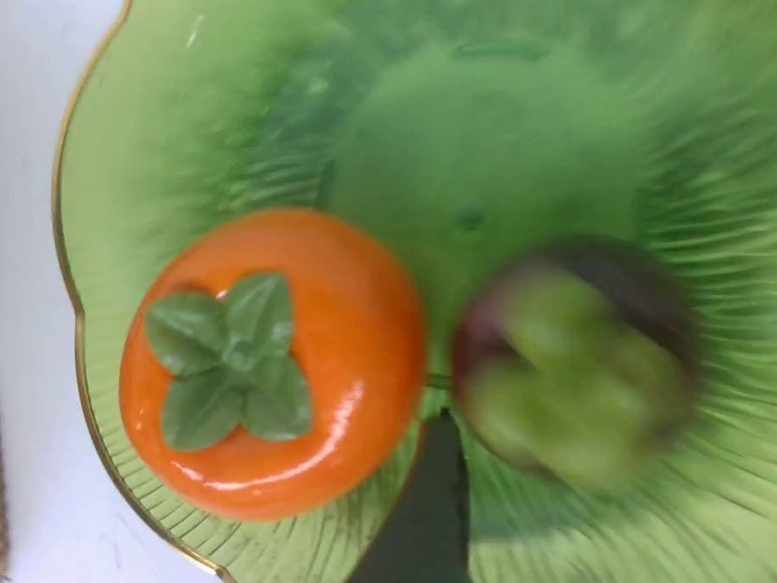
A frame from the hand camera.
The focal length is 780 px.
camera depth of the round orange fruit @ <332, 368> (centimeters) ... 19
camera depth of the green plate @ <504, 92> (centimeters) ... 24
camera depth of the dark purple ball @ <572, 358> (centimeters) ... 17
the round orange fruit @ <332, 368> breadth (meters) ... 0.08
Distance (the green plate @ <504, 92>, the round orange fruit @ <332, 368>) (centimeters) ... 10
